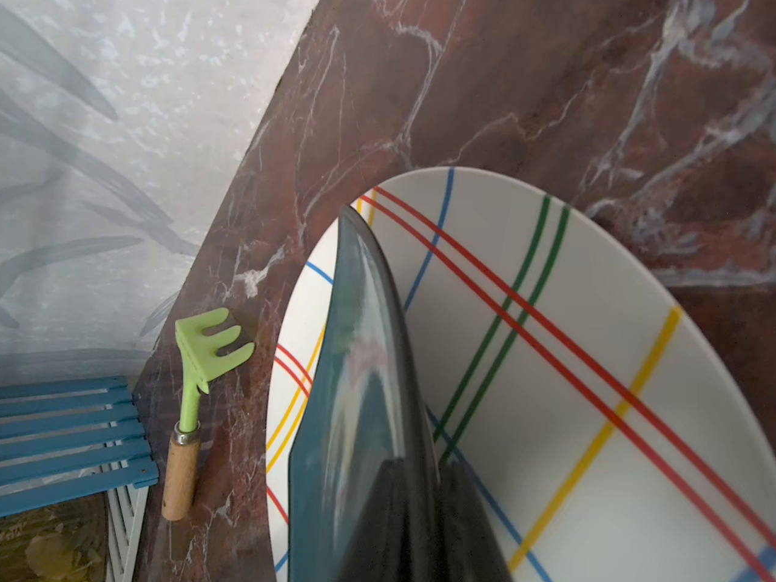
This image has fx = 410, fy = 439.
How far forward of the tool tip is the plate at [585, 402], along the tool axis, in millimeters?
29 millimeters.
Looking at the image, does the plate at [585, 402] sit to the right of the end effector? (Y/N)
Y.
